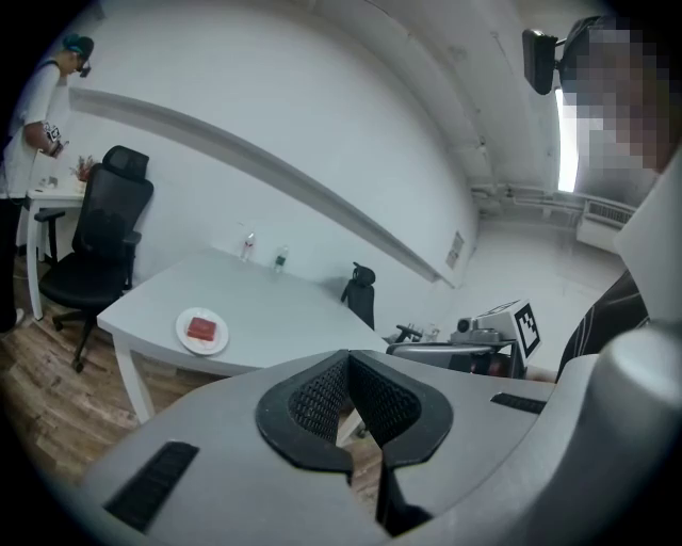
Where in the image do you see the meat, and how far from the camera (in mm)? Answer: (201, 326), 298mm
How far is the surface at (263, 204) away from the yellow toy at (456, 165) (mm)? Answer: I don't see a yellow toy.
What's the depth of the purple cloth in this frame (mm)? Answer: This photo doesn't show any purple cloth.
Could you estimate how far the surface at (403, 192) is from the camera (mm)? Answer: About 1462mm
